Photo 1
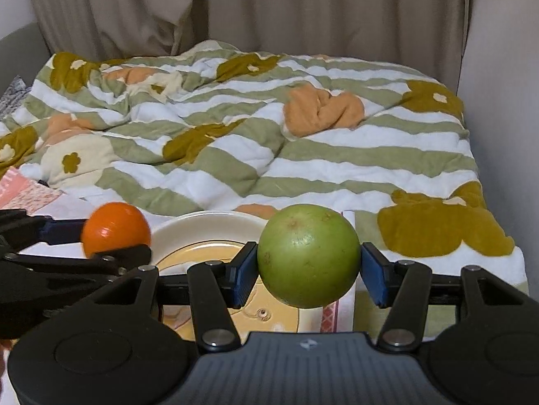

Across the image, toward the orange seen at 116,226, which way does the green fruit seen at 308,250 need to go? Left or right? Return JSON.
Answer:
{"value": "left"}
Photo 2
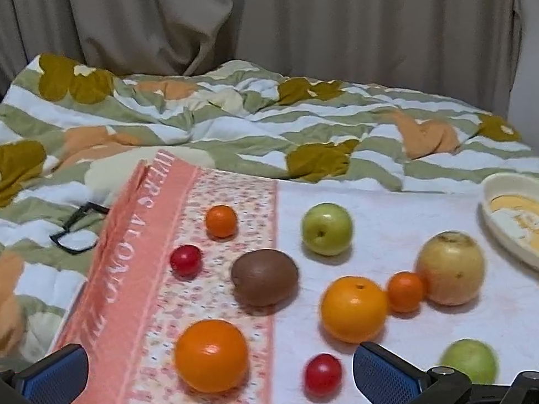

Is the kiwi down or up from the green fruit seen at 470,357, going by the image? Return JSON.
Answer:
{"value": "up"}
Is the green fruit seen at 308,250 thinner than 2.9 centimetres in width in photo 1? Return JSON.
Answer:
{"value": false}
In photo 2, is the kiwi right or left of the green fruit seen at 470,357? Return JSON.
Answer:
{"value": "left"}
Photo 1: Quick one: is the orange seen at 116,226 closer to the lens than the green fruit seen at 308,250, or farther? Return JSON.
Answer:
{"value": "farther"}
